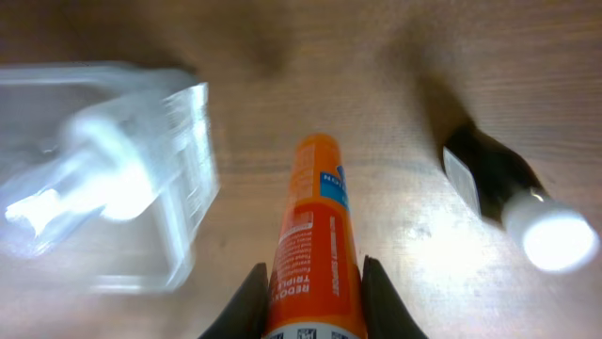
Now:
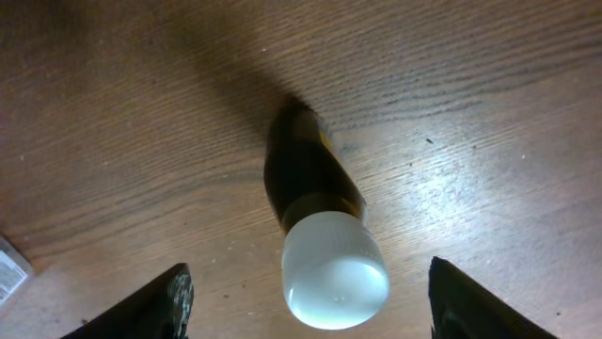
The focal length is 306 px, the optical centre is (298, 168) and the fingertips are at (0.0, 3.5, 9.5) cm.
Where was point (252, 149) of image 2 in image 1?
[424, 149]
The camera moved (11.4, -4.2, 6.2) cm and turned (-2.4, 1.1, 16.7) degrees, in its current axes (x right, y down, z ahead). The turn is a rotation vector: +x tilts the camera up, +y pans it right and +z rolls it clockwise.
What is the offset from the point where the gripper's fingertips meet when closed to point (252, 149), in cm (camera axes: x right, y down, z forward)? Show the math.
Match in image 1: (424, 149)
Lens distortion: small
Corrected for the turn = (424, 149) rotated by (2.4, -1.1, -16.7) degrees = (405, 102)
Parallax in x = 405 - 252 = 153 px
Pixels from centre = 405 - 298 = 107 px
Depth = (focal length · move right - pixels from centre · move ahead) / parallax = (306 · 11.4 - 107 · 6.2) / 153 = (3488.4 - 663.4) / 153 = 2825 / 153 = 18.5 cm
Right of the camera = (x - centre x) · depth / focal length = (252 - 298) · 18.5 / 306 = -2.8 cm
Down from the camera = (y - centre y) · depth / focal length = (149 - 168) · 18.5 / 306 = -1.1 cm
From the fingertips = (right, down, depth) - fingertips = (-2.8, -1.1, 18.5) - (0.0, 3.5, 9.5) = (-2.8, -4.6, 9.0) cm
Between the fingers? no
